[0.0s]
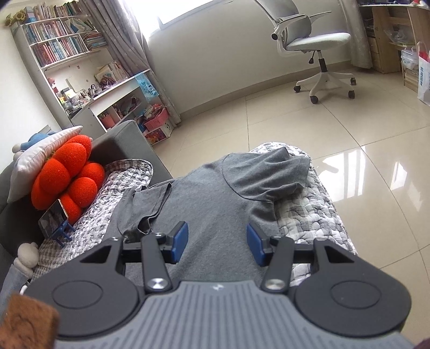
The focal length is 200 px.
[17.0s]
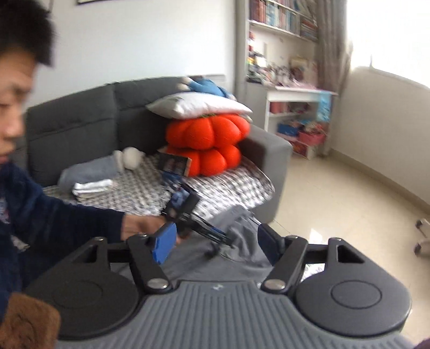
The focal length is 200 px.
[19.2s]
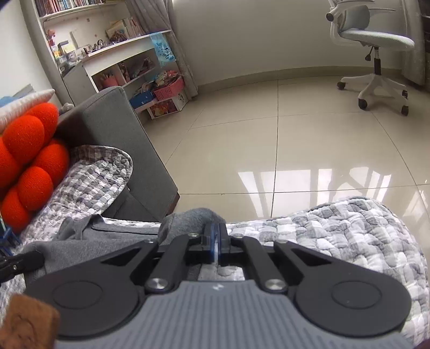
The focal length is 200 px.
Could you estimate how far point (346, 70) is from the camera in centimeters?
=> 127.3 centimetres.
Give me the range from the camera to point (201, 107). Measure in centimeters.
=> 157.7 centimetres.
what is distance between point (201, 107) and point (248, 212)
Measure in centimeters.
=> 115.7 centimetres.
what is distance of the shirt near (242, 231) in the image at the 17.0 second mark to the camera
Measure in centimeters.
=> 58.4 centimetres.
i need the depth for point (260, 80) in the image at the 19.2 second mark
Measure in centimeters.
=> 162.5 centimetres.
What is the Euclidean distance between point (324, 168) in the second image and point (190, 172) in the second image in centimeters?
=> 151.5 centimetres.
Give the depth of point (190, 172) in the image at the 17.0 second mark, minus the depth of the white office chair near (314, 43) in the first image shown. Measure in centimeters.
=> -17.8 centimetres.
